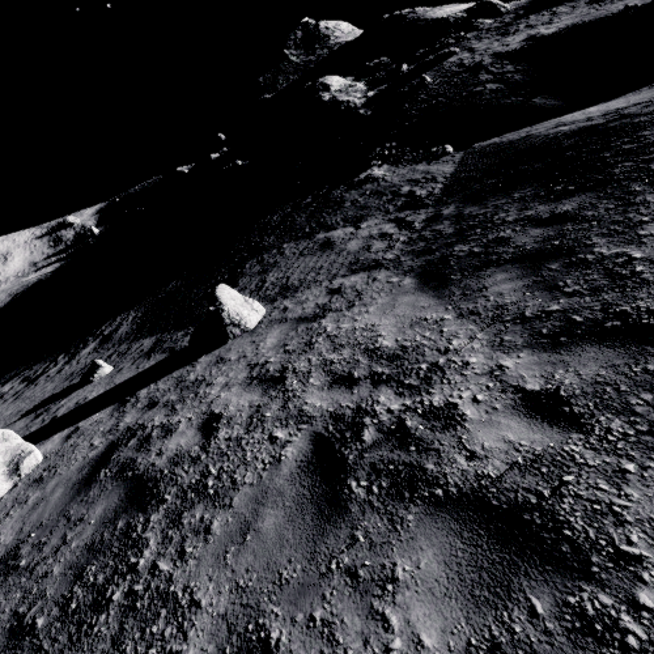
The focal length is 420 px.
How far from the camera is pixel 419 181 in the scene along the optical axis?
14086 millimetres

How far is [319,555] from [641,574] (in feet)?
6.32

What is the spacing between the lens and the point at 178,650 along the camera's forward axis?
283 cm

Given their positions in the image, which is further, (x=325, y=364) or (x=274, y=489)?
(x=325, y=364)

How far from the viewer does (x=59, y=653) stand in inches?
130

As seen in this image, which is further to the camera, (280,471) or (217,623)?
(280,471)

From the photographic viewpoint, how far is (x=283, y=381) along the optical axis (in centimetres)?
582

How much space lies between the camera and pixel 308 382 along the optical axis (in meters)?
5.45

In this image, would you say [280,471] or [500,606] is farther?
[280,471]

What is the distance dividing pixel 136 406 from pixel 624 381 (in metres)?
7.47

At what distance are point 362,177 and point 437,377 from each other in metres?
14.4

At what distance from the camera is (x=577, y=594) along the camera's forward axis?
6.93 ft

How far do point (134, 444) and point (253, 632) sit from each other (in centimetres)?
421

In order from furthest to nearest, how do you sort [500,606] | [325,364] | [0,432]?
[0,432]
[325,364]
[500,606]

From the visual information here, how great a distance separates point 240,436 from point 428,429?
235 cm

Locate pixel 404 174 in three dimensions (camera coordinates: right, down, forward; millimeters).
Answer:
(2807, -5483, 15314)

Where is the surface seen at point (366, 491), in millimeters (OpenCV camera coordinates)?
(319, 1320, 3312)

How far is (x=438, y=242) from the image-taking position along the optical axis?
8300mm

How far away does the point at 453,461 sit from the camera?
10.6ft

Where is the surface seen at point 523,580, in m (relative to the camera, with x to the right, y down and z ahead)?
(1.09, 1.41, 2.28)

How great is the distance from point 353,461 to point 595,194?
5649 millimetres

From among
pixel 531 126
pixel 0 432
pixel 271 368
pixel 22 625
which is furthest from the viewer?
pixel 531 126

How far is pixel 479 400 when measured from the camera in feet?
12.2
